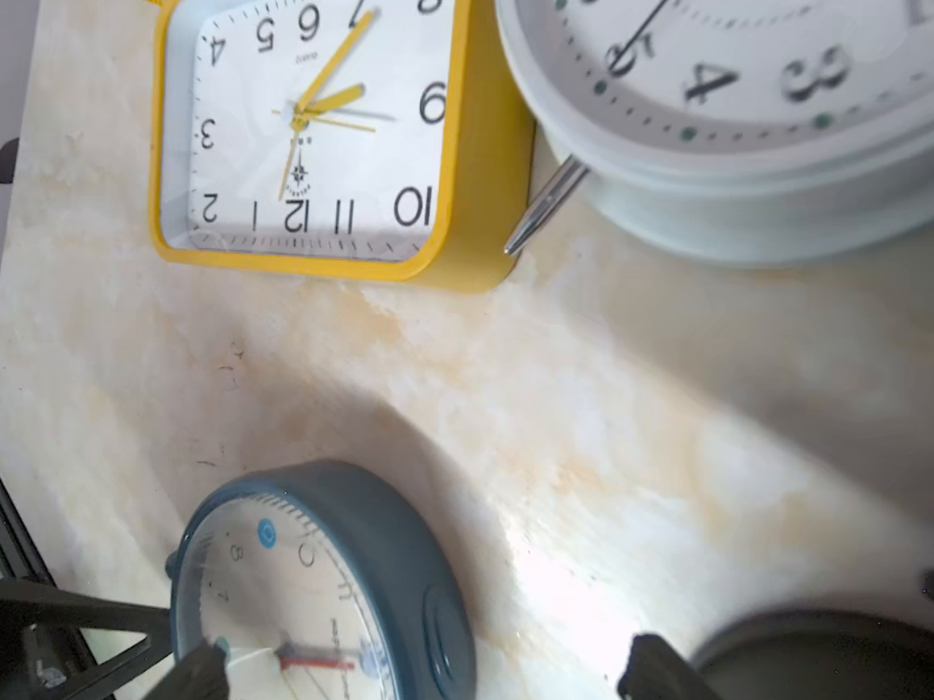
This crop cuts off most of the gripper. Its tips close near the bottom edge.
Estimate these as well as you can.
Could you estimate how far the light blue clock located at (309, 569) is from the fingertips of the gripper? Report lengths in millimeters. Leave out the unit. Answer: 91
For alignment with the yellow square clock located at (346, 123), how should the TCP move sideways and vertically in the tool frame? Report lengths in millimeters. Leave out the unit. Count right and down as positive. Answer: -30, -74
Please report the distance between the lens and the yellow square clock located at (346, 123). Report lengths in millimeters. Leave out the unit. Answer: 188
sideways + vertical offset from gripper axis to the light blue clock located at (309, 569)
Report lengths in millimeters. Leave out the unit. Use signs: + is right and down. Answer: -40, 47
